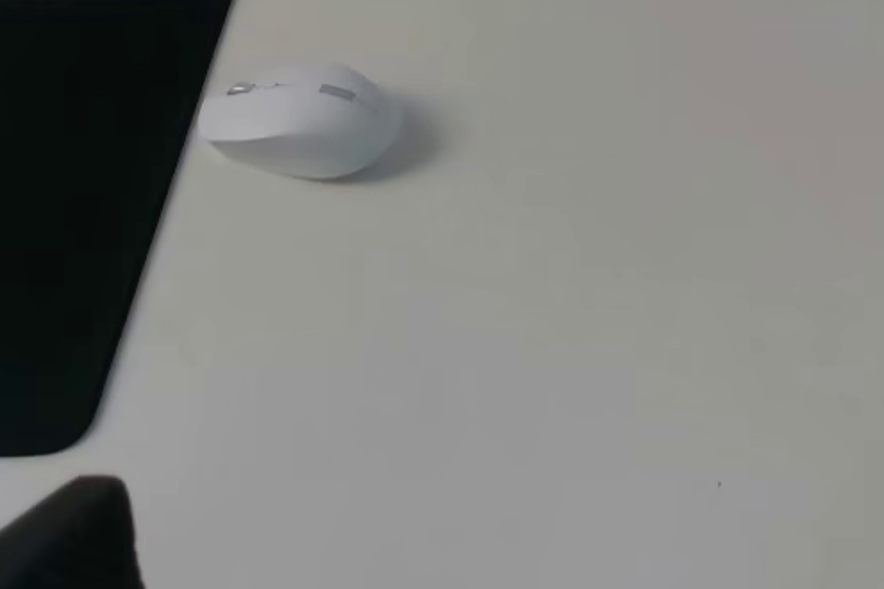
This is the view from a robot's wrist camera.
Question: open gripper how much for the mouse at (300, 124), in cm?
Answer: Approximately 5.1 cm.

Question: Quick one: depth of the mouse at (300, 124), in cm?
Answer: 50.0 cm from the camera.

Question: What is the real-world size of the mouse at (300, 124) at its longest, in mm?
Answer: That's around 93 mm.

